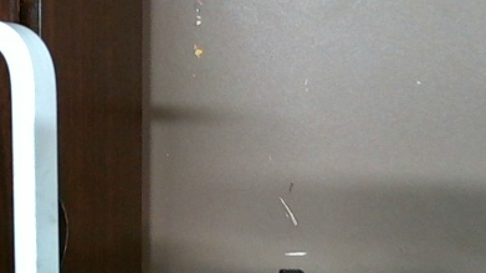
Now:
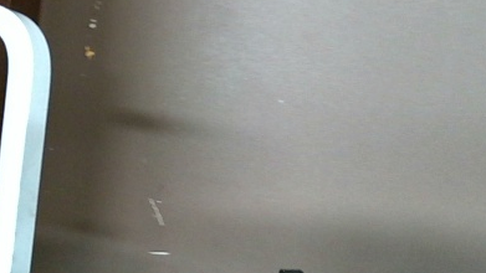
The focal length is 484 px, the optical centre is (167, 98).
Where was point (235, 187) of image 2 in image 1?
[374, 179]
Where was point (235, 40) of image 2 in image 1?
[360, 21]
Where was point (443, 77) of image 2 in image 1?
out of view
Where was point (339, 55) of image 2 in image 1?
[484, 25]
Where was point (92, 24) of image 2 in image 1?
[198, 21]
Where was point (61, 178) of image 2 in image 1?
[181, 183]
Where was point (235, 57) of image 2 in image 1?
[361, 40]
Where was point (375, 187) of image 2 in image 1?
out of view
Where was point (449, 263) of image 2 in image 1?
out of view
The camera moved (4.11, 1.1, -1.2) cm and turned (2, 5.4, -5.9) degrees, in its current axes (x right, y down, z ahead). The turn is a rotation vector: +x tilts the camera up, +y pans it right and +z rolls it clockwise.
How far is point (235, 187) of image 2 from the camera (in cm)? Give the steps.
Match in image 1: (374, 179)
Lens distortion: small
Corrected for the turn = (374, 179) rotated by (-2, -5.4, 5.9) degrees = (313, 211)
Parallax in x = 313 - 235 = 78 px
Pixels from centre = 313 - 167 = 146 px
Depth = (focal length · move right - pixels from centre · move ahead) / parallax = (484 · 4.11 - 146 · (-1.2)) / 78 = (1989.24 - (-175.2)) / 78 = 2164.44 / 78 = 27.7 cm
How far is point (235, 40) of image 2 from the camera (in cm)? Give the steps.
Match in image 1: (360, 21)
Lens distortion: small
Corrected for the turn = (360, 21) rotated by (-2, -5.4, 5.9) degrees = (314, 58)
Parallax in x = 314 - 235 = 79 px
Pixels from centre = 314 - 167 = 147 px
Depth = (focal length · move right - pixels from centre · move ahead) / parallax = (484 · 4.11 - 147 · (-1.2)) / 79 = (1989.24 - (-176.4)) / 79 = 2165.64 / 79 = 27.4 cm
